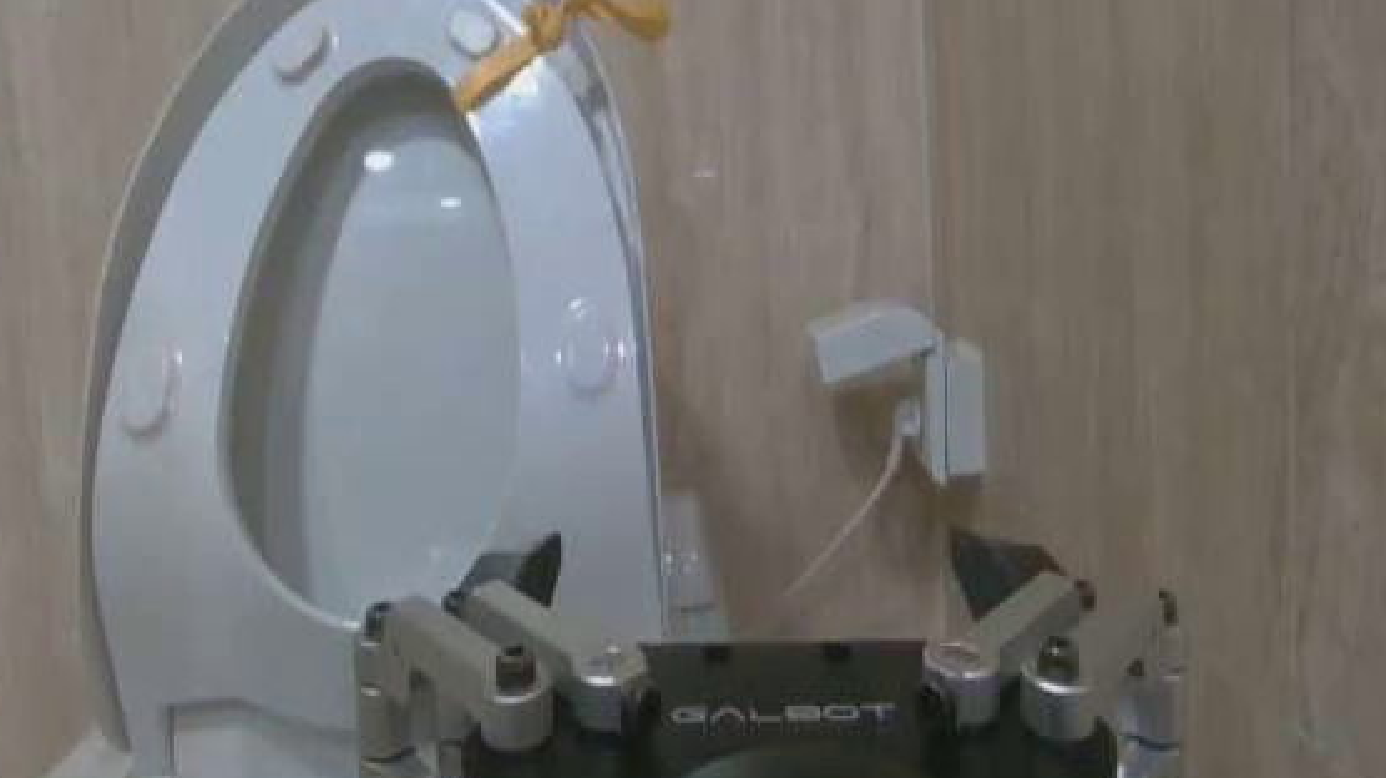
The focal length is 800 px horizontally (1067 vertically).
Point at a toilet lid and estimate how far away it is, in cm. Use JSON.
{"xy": [367, 290], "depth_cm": 60.0}
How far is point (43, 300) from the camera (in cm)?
83.4
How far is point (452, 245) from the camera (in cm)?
60.5
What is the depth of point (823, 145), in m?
0.843
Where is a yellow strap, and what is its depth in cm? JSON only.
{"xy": [512, 58], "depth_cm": 57.5}
